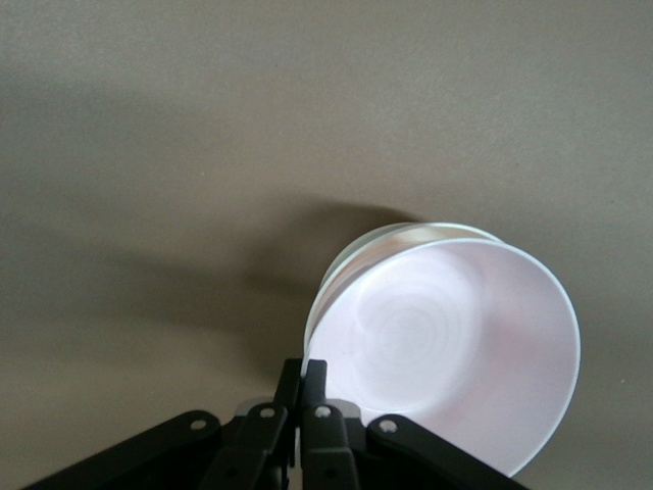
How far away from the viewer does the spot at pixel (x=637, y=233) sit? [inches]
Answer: ~9.3 in
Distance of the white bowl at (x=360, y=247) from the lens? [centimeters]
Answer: ~19.6 cm
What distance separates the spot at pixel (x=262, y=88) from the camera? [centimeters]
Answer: ~19.2 cm
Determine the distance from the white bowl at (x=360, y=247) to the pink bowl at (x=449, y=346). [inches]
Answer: ~2.9 in
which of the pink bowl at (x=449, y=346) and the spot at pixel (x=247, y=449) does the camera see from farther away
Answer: the pink bowl at (x=449, y=346)
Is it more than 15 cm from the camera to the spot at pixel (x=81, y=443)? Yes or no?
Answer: yes
